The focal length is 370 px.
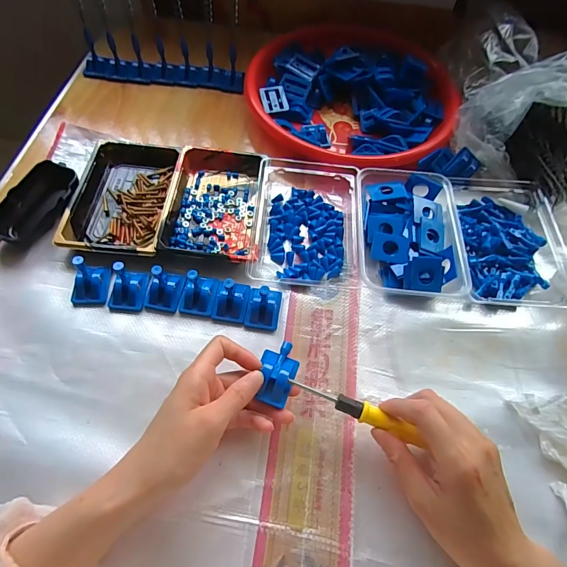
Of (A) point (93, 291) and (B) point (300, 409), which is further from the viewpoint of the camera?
(A) point (93, 291)

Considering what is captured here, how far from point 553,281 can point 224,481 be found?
16.00 inches

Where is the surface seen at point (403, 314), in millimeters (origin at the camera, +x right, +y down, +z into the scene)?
(129, 34, 398)

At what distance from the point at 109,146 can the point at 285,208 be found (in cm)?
23.9

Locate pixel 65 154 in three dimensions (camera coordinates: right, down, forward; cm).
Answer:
(-28.5, -16.8, 48.5)

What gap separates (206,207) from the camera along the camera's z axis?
0.447 meters

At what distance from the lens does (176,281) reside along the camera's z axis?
0.385m

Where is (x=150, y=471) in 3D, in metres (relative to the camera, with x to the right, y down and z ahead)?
(-0.090, 0.126, 0.250)

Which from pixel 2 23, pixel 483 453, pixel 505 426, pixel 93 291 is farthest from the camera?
pixel 2 23

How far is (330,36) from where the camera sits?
60.5 cm

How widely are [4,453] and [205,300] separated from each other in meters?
0.208

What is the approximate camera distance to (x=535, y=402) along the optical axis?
1.111 feet

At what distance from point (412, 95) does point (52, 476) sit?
1.985 feet

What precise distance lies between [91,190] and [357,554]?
459mm

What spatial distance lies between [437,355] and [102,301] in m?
0.349

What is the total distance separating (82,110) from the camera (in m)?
0.531

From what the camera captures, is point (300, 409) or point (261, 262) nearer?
point (300, 409)

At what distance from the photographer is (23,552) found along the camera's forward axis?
0.235 metres

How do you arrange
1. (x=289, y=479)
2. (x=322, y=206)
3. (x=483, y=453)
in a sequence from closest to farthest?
(x=483, y=453) < (x=289, y=479) < (x=322, y=206)

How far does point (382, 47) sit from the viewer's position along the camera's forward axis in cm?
59.6

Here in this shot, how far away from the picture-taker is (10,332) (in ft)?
1.179

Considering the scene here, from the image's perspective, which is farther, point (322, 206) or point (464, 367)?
point (322, 206)

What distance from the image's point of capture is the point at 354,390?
35.1 centimetres
